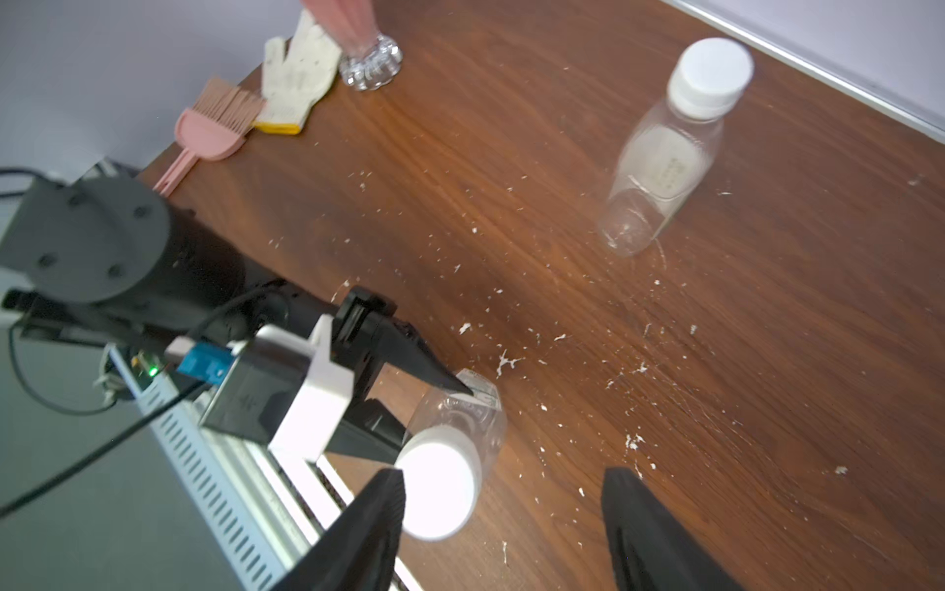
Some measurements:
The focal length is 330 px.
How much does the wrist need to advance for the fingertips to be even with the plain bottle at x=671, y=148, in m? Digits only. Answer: 0.191
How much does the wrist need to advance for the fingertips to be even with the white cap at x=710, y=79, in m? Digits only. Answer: 0.170
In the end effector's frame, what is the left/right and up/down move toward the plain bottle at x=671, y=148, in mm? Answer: 126 to the right, 71 up
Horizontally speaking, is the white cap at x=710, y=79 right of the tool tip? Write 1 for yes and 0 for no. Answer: 1
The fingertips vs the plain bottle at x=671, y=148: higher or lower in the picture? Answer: lower
